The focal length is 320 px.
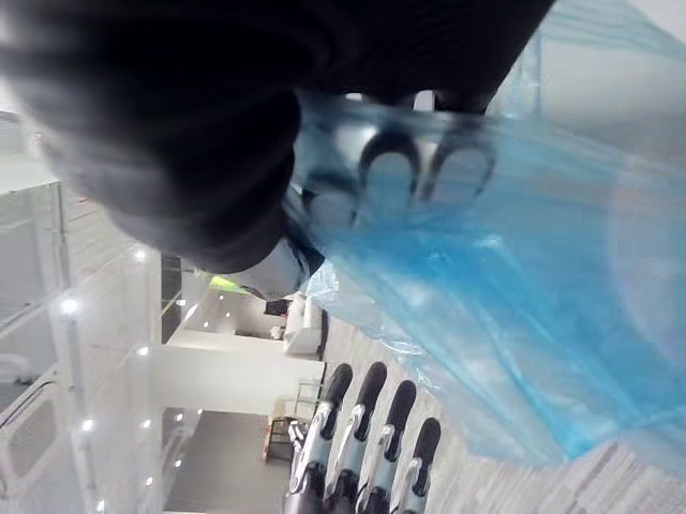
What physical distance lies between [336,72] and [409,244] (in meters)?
0.068

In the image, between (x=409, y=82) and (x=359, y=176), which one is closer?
(x=409, y=82)

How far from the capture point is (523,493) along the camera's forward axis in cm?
85.8

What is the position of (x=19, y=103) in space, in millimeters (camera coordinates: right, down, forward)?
(-54, -28, 54)

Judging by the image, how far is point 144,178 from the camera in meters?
0.054

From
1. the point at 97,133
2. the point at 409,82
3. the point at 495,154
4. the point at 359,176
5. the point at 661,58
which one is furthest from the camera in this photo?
the point at 661,58

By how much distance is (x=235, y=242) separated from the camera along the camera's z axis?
8.0 centimetres

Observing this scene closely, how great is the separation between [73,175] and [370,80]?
0.063 metres

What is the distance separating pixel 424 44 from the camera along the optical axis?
59 mm

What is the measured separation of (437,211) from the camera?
11.6 cm

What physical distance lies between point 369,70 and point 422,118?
0.076ft

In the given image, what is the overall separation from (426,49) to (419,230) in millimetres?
65

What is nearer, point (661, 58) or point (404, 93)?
point (404, 93)

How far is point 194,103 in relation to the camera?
4.5 centimetres

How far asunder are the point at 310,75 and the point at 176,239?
4.6 cm

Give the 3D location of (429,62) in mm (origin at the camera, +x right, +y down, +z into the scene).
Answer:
(19, -41, 64)

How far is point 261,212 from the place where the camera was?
0.073 m

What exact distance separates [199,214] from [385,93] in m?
0.048

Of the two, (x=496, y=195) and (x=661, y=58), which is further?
(x=661, y=58)

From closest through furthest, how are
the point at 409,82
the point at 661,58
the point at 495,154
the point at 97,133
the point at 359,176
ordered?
the point at 97,133
the point at 409,82
the point at 359,176
the point at 495,154
the point at 661,58

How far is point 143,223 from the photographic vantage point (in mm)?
69

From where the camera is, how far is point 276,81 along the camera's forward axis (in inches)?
2.01

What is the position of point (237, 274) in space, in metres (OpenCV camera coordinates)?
(-0.030, 0.002, 0.099)
